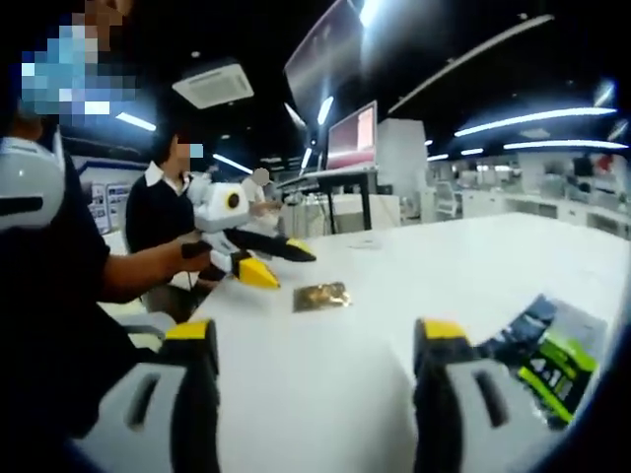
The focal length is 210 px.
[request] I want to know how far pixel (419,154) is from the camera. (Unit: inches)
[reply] 165.1 inches.
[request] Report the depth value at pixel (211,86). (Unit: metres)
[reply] 1.998 metres.
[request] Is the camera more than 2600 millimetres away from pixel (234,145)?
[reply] Yes.
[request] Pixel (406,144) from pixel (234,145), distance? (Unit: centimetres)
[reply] 437.2 centimetres.
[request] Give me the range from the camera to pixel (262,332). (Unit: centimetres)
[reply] 17.6 centimetres.
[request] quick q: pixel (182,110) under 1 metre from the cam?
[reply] No.
